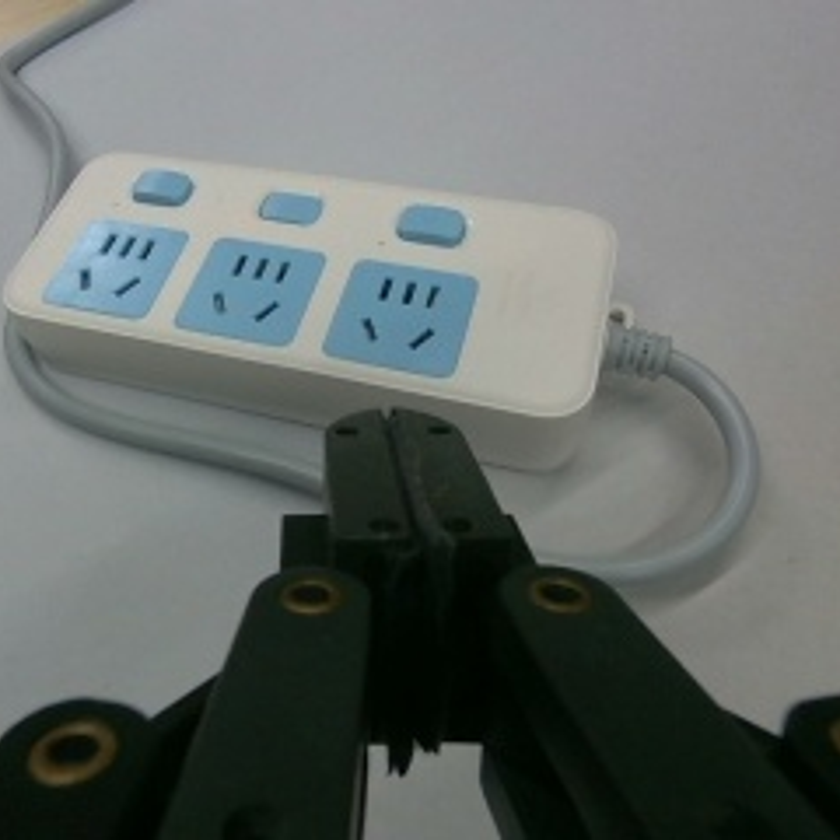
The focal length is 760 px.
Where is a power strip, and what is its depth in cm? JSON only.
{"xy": [306, 299], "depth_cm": 20.4}
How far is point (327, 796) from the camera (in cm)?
5.0
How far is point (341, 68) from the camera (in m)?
0.31
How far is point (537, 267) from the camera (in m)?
0.20
